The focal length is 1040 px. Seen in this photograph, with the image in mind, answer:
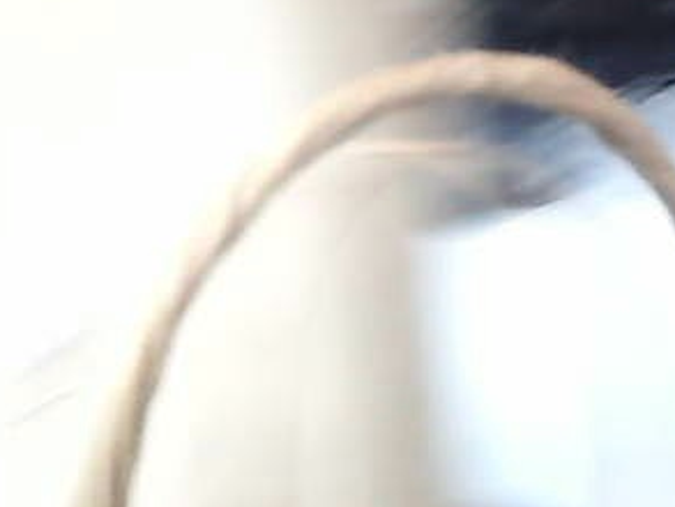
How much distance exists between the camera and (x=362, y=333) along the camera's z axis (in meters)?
0.264

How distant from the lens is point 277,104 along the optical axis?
0.723ft

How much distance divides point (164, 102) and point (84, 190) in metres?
0.043

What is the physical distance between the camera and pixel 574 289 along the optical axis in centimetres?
61.1

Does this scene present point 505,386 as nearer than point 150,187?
No

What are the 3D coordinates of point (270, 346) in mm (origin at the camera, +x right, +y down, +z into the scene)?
(-17, 25, 275)

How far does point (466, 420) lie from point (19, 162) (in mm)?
331

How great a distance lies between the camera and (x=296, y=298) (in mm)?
261

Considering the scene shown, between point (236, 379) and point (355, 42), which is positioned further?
point (236, 379)

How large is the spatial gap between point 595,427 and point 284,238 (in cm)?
32.6

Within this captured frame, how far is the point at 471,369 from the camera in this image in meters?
0.571

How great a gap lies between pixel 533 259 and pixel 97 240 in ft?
1.325

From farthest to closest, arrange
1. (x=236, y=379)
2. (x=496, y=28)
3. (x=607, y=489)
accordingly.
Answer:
(x=496, y=28)
(x=607, y=489)
(x=236, y=379)

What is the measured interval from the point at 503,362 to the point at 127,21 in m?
0.388

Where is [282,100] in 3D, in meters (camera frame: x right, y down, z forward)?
(-0.012, -0.032, 0.219)

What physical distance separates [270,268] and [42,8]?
0.267ft

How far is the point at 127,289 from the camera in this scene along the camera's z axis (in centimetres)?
28.0

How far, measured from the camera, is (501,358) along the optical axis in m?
0.576

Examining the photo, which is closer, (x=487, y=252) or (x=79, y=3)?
(x=79, y=3)

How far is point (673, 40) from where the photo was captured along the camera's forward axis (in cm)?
75.5

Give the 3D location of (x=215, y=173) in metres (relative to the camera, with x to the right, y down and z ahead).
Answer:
(-0.028, -0.018, 0.239)

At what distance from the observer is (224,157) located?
0.235m

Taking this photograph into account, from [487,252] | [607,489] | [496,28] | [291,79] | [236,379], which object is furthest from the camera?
[496,28]
